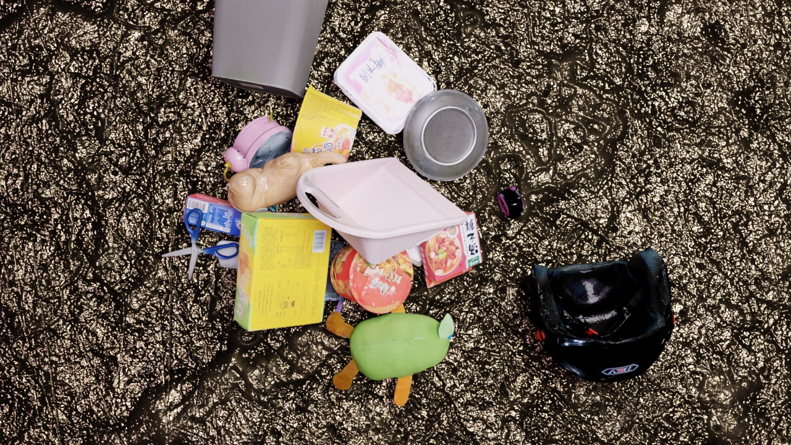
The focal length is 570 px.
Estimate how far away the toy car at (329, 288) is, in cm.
112.8
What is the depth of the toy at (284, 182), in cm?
106.4
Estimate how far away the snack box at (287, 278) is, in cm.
106.0
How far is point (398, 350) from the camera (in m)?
1.055
